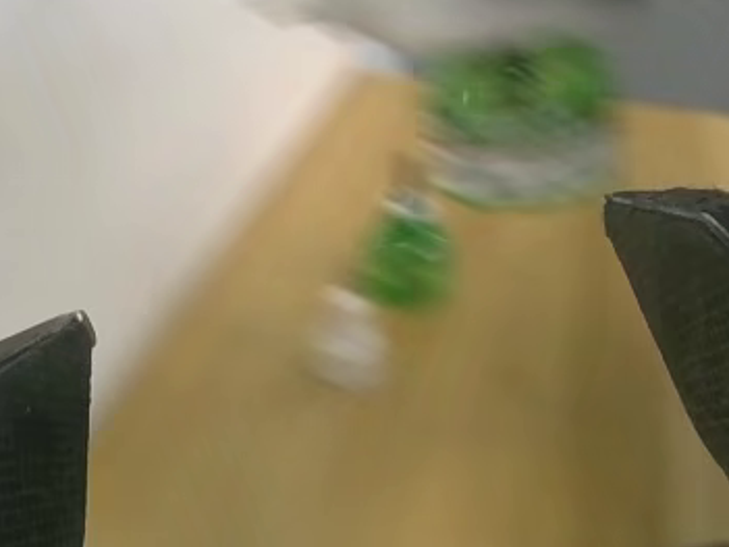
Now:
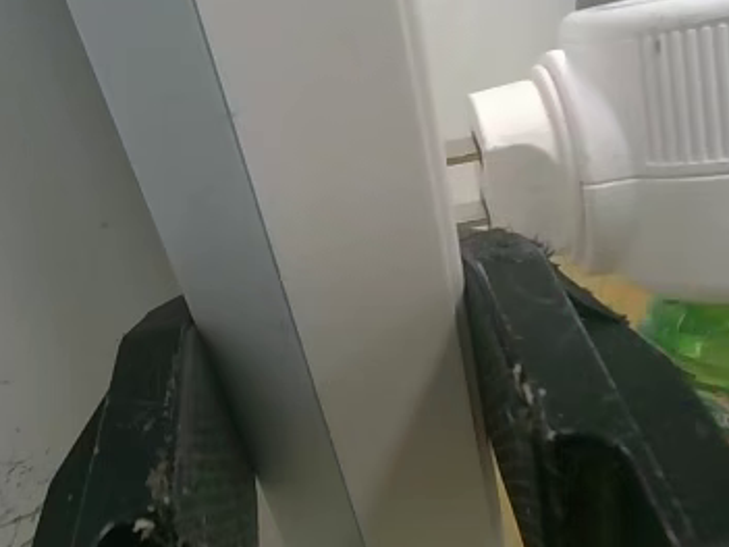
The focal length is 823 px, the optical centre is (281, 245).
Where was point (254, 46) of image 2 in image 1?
out of view
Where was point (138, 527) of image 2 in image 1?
on the gripper
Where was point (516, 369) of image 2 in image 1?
on the gripper
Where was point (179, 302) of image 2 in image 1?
on the gripper
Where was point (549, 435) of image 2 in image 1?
on the gripper
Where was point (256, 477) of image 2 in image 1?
on the gripper
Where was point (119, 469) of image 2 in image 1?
on the gripper
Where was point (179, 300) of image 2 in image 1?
on the gripper
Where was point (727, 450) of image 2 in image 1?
on the gripper
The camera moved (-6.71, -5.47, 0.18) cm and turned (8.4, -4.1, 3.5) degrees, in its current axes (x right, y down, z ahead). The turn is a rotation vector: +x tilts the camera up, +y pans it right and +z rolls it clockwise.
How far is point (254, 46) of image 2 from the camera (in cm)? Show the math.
In image 1: out of view, so can't triangulate
Depth by eye ≈ 7.0 cm
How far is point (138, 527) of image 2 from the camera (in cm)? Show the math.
In image 1: it moves with the camera, so can't triangulate
Depth by eye ≈ 6.4 cm
